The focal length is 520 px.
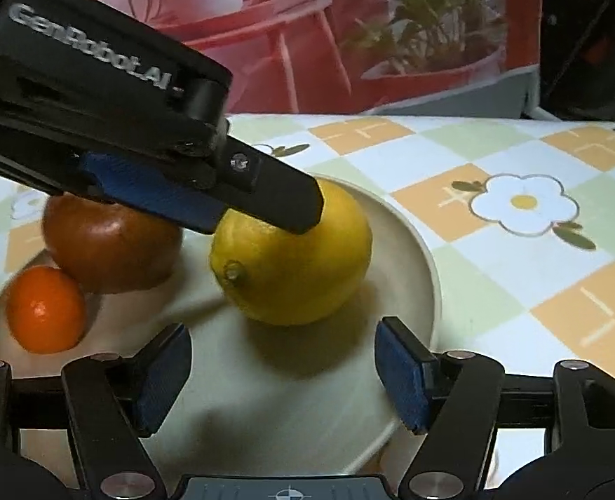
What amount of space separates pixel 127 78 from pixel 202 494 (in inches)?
2.89

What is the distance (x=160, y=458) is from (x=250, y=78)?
0.822m

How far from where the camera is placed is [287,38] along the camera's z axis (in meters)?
0.878

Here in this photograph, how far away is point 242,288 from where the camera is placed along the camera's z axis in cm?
17.2

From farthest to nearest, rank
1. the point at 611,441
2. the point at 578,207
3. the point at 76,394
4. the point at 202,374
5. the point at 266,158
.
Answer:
the point at 578,207
the point at 202,374
the point at 266,158
the point at 76,394
the point at 611,441

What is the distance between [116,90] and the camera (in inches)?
3.55

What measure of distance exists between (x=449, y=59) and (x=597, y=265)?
2.983 feet

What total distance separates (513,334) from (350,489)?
0.487 feet

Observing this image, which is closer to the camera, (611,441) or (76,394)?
(611,441)

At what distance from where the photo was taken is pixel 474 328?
0.194 metres

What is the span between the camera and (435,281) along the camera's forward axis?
17.9 centimetres

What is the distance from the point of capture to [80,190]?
0.582 ft

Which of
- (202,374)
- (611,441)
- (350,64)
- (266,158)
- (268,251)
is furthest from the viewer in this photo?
(350,64)

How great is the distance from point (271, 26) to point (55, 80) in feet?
2.796

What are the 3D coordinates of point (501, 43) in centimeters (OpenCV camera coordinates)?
(42.7, -44.0, 101.8)

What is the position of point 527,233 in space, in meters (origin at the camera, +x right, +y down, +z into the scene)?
(0.104, -0.007, 0.231)

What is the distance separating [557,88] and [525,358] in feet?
3.928

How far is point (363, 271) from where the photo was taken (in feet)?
0.597

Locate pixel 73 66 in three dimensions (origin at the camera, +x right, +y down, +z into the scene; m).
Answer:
(-0.042, -0.033, 0.084)

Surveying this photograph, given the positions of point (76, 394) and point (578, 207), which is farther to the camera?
point (578, 207)

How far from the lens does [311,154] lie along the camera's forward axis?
0.329m

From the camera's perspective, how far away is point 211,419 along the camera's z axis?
0.583ft

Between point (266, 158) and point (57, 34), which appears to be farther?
point (266, 158)
